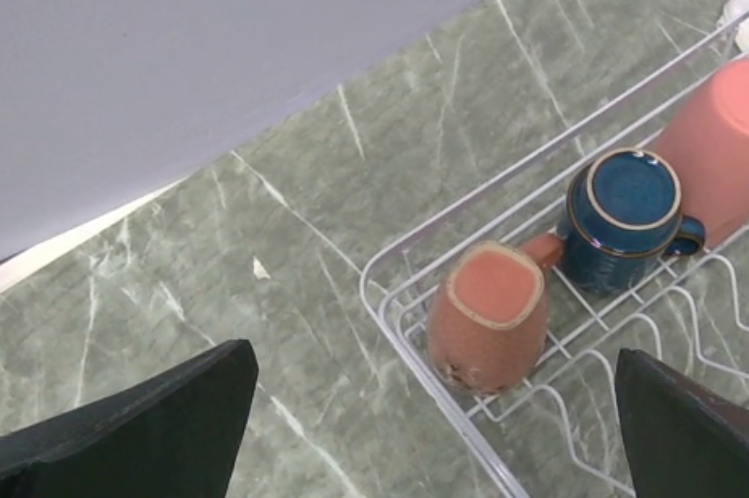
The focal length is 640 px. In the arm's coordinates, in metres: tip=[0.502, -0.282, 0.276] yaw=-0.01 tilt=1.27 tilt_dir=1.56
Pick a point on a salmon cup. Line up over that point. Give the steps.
Salmon cup: at (486, 317)
Where the gripper would land: (438, 471)
Error right in the image ≈ 0.021 m
Error up in the image ≈ 0.058 m
Image right, in the arm's axes = (cos(yaw), sin(yaw)) = (cos(-0.01), sin(-0.01)) = (1.000, -0.010)
Image up, in the arm's axes = (-sin(yaw), cos(yaw)) = (0.010, 1.000)
Move = error right × image right + error up × image up = 0.021 × (1.000, -0.010) + 0.058 × (0.010, 1.000) = (0.022, 0.058) m
Goal = tip + move = (0.502, -0.282) + (0.022, 0.058) = (0.524, -0.224) m
Length of the move = √(0.022² + 0.058²) = 0.062 m
Lined up before moving (within 0.02 m)? 0.062 ≥ 0.02, so no
